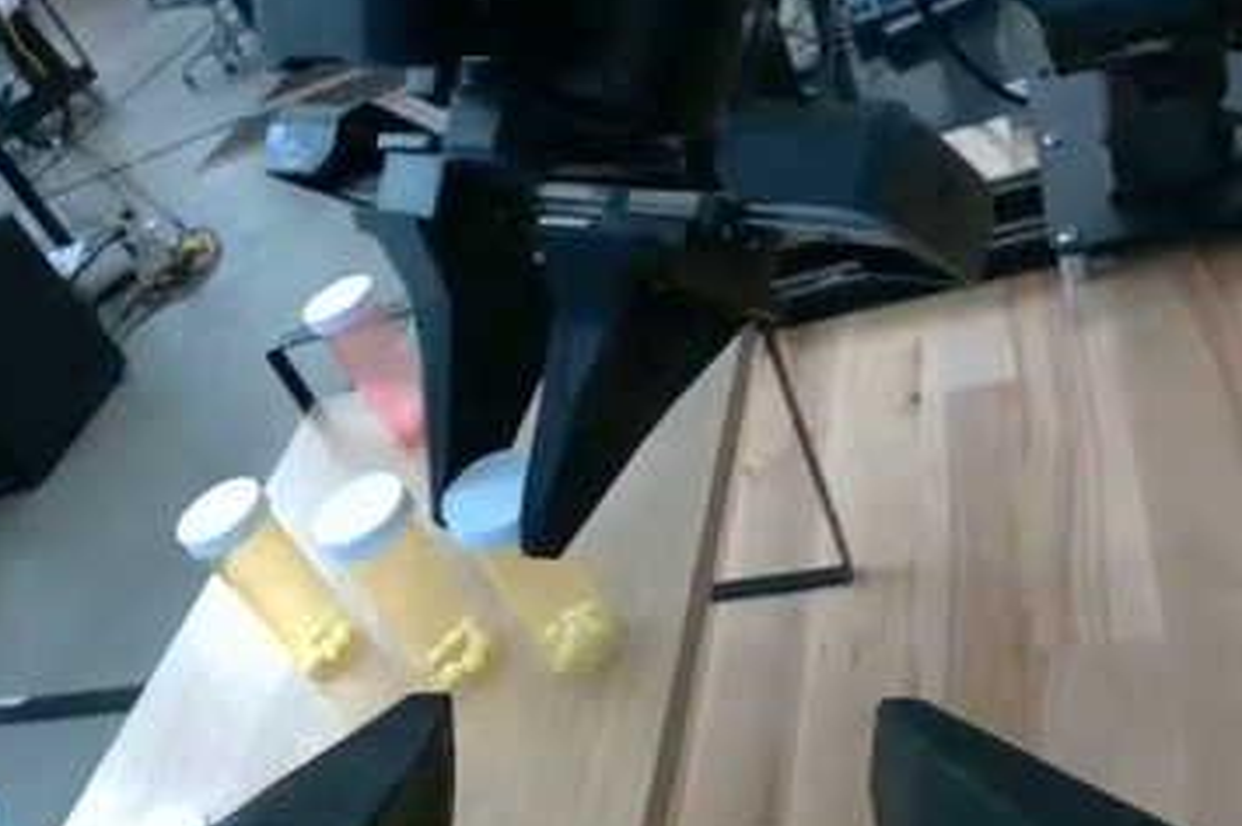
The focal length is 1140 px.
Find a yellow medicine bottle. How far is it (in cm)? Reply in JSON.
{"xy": [236, 533], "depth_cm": 31.3}
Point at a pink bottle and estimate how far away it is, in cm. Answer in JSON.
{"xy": [344, 313], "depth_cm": 39.2}
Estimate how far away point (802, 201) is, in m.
0.23
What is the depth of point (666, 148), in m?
0.25
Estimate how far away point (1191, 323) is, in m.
0.52
